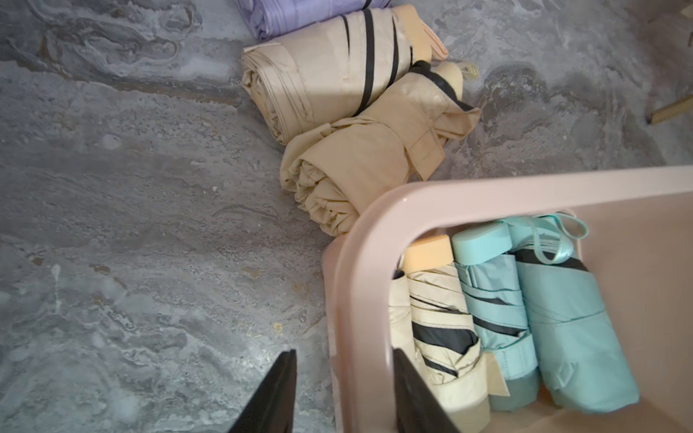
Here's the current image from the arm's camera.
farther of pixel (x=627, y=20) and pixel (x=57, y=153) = pixel (x=627, y=20)
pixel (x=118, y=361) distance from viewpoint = 16.7cm
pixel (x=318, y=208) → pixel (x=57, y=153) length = 17.3cm
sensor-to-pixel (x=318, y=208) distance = 16.5cm
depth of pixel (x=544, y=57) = 28.4cm
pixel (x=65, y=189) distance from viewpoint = 15.9cm
